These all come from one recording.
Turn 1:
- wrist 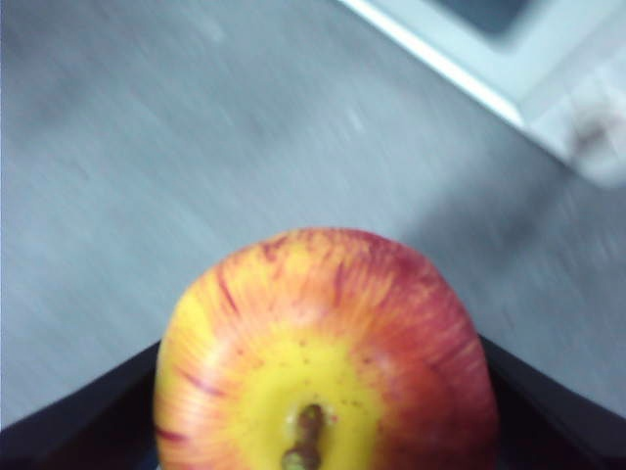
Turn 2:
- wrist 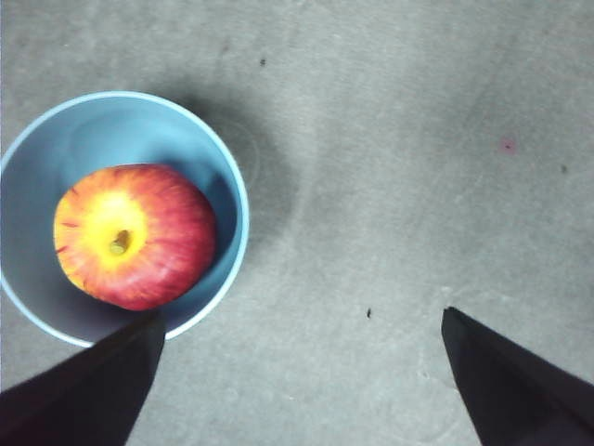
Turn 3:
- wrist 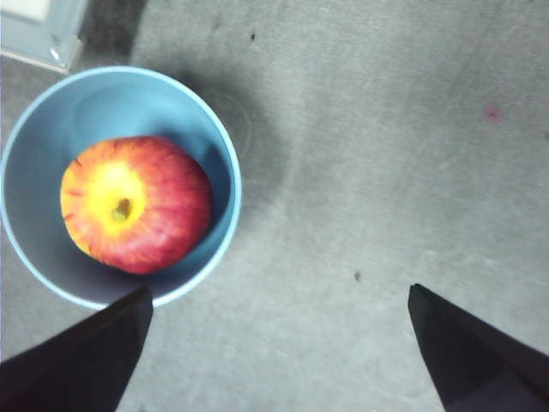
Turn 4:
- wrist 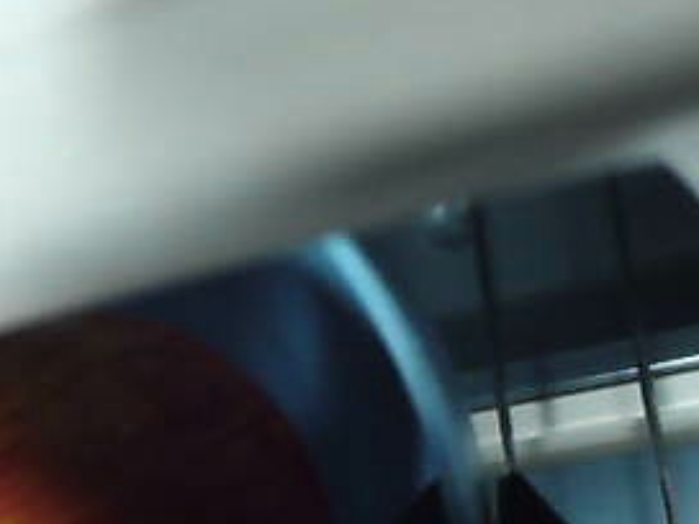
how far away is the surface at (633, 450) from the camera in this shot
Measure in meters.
0.203
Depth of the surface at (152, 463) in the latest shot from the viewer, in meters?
0.124
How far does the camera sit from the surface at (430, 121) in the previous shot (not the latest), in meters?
0.246
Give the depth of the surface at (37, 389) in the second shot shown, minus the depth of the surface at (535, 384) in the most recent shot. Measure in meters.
-0.130
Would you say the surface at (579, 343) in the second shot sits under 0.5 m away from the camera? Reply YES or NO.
YES
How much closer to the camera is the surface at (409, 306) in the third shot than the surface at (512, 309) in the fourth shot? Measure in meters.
0.090
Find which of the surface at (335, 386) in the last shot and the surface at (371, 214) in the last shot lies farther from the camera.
surface at (335, 386) in the last shot
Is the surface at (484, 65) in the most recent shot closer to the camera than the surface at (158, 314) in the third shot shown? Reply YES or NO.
YES
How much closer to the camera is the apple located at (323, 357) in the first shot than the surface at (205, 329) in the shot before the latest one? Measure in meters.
0.180
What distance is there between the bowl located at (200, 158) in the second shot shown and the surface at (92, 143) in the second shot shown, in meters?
0.056
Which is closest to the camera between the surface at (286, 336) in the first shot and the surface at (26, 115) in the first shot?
surface at (286, 336) in the first shot
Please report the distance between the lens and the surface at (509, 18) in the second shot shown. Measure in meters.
0.262
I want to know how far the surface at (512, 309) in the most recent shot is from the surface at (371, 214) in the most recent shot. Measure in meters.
0.170
